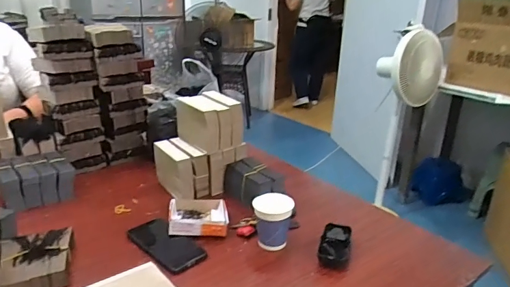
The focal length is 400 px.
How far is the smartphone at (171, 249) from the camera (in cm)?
75.9
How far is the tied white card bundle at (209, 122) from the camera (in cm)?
95.8
